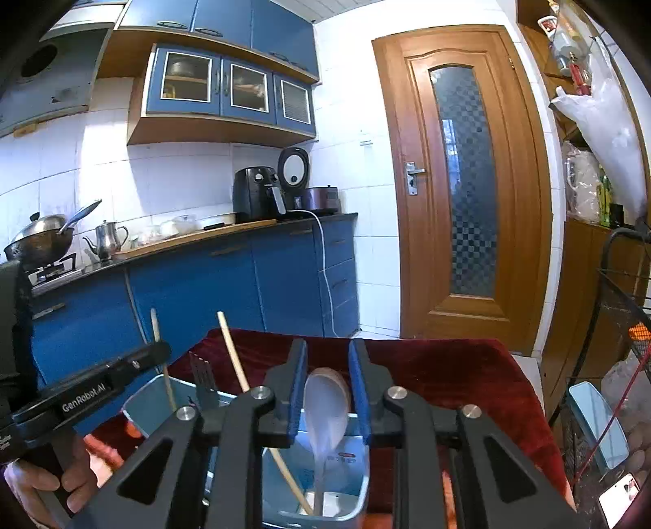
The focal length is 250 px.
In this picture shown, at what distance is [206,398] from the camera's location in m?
0.163

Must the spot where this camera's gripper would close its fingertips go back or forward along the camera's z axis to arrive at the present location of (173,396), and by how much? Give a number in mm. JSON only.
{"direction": "forward", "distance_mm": 56}

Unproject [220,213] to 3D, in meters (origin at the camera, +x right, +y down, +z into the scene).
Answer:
(-0.589, -0.387, 1.269)

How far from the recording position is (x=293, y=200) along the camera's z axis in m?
1.335

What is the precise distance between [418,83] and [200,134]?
1171 millimetres

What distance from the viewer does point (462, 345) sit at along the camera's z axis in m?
0.361

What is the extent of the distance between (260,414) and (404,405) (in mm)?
47

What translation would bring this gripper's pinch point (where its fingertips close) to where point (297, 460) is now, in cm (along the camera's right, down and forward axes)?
(-2.4, 10.3, 3.0)

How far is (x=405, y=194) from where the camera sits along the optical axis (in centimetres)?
123.1

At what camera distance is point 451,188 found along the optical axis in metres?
1.087

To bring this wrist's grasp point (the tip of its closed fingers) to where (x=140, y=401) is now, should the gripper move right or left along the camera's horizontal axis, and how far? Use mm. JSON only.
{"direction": "left", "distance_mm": 163}

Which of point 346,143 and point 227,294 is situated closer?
point 227,294

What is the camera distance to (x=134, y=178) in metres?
0.833

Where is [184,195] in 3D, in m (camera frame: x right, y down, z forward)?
(-0.728, -0.449, 1.073)

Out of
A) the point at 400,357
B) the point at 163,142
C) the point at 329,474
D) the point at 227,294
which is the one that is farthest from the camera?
the point at 163,142

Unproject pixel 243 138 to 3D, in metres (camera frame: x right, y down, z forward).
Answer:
(-0.473, -0.829, 1.204)

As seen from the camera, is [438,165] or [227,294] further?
[438,165]

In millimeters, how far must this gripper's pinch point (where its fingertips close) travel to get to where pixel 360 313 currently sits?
1550

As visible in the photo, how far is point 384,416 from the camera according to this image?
72 mm

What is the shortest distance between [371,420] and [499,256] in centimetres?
131.7

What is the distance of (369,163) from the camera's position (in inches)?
51.53

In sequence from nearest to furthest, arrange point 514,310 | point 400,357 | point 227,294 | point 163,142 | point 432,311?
1. point 400,357
2. point 227,294
3. point 163,142
4. point 514,310
5. point 432,311

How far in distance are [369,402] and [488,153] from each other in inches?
52.68

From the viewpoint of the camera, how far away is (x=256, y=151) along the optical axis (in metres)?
1.392

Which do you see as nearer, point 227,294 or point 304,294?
point 227,294

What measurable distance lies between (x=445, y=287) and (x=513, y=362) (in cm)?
104.4
